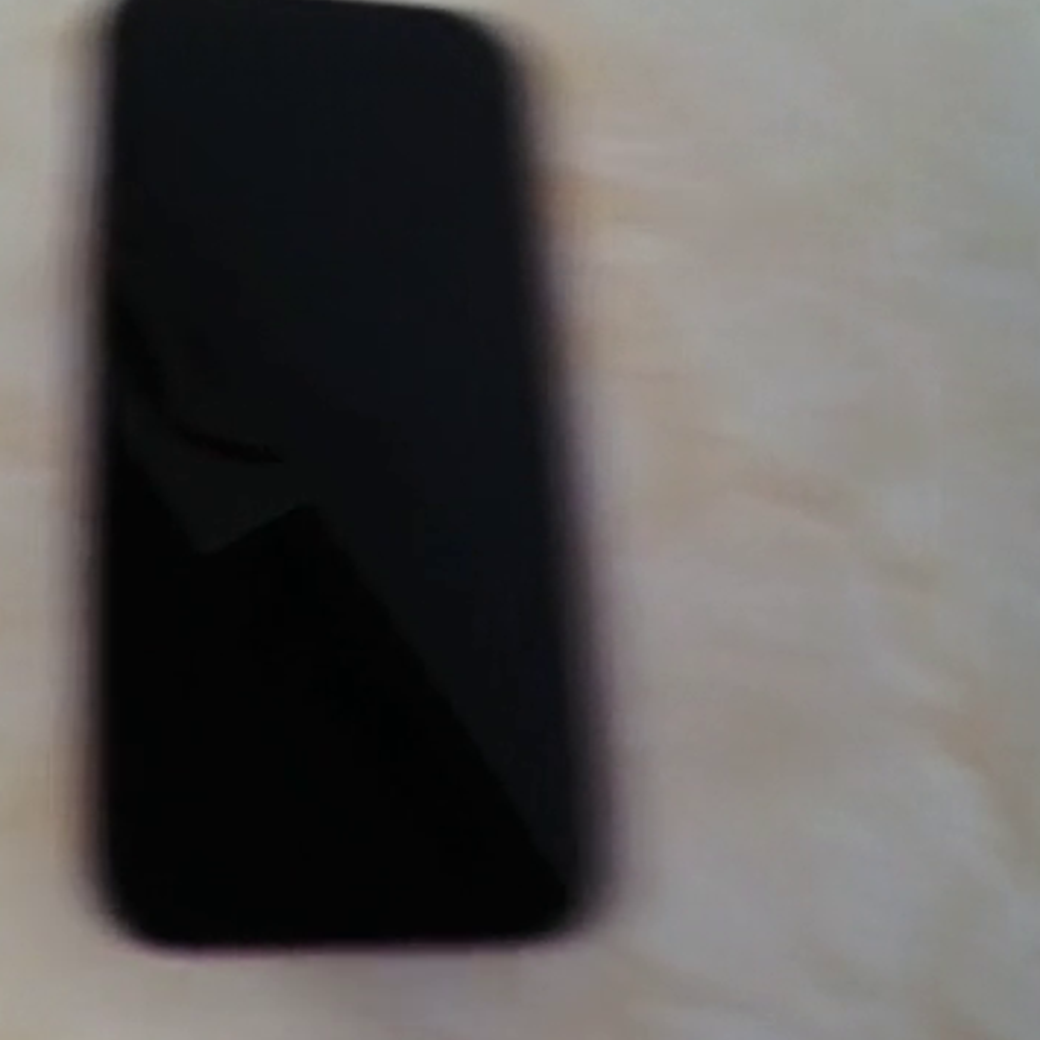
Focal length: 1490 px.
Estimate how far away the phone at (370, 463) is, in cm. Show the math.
Real size: about 6.9 cm
Edges: (93, 469), (559, 459)
Size in the image = sqrt((559 - 93)^2 + (469 - 459)^2) = 466 px
Distance from the camera = focal length * real size / size in the image = 1490 * 6.9 / 466 = 22.1 cm
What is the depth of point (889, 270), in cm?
24.7
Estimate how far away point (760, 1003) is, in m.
0.211
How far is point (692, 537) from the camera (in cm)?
22.6
